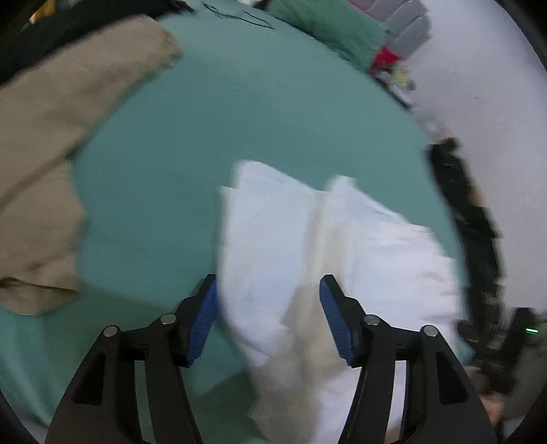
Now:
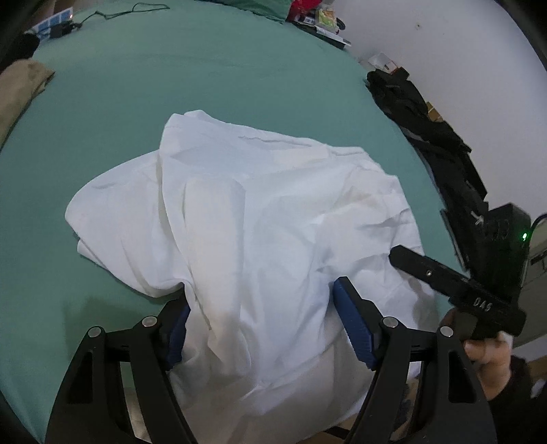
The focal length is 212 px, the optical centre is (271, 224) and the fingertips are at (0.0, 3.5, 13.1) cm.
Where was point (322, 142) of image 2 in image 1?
[406, 217]
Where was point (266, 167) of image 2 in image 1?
[376, 234]
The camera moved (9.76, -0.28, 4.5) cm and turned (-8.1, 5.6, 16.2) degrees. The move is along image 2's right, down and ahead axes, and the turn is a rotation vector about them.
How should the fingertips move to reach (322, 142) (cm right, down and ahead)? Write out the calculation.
Same point in image 1: (406, 217)
Lens distortion: too large to triangulate
Depth by eye ≈ 21.8 cm
Right of the camera ≈ 5.7 cm
Down from the camera ≈ -9.1 cm
Offset = (right, down, depth) - fingertips = (5.7, -9.1, 21.8) - (0.0, 3.5, 13.1) = (5.7, -12.6, 8.7) cm
Would the fingertips close on that exact spot? no
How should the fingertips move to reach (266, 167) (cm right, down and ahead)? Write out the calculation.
Same point in image 1: (376, 234)
Lens distortion: too large to triangulate
Depth by eye ≈ 14.3 cm
Right of the camera = (x - centre x) · depth / focal length = (266 - 271) · 14.3 / 212 = -0.3 cm
Down from the camera = (y - centre y) · depth / focal length = (167 - 224) · 14.3 / 212 = -3.8 cm
Offset = (right, down, depth) - fingertips = (-0.3, -3.8, 14.3) - (0.0, 3.5, 13.1) = (-0.3, -7.3, 1.2) cm
Would the fingertips close on that exact spot? no
